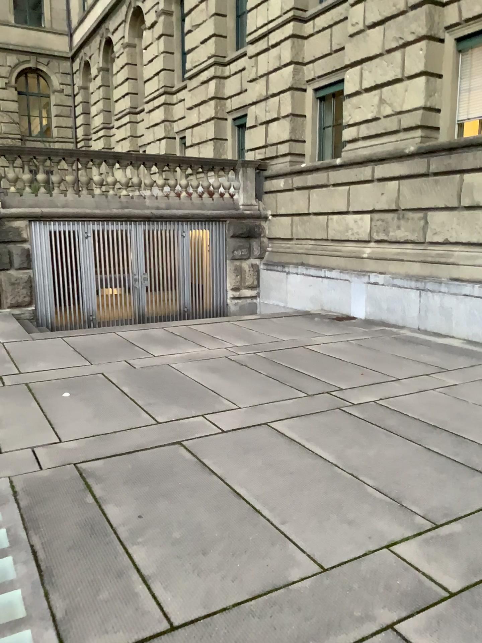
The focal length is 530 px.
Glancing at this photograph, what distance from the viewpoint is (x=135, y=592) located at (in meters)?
2.25

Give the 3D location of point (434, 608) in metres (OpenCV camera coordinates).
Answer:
(0.79, 1.20, 2.17)

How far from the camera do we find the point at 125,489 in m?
3.12

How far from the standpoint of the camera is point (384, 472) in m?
3.35

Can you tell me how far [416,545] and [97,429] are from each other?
242cm

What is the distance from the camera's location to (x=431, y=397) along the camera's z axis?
4.77 meters

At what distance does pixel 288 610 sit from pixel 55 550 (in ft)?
3.75

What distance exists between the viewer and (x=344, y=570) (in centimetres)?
241

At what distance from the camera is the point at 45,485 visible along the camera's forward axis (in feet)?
10.3

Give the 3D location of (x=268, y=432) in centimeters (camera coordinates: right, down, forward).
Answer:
(22, 89, 404)

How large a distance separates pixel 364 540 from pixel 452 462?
116 cm

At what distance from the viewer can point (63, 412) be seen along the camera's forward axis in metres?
4.38

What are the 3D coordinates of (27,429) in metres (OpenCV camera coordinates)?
(-1.59, 0.86, 4.00)

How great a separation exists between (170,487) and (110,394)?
72.7 inches

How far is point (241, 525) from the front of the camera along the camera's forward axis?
9.07ft

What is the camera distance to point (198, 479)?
327 cm
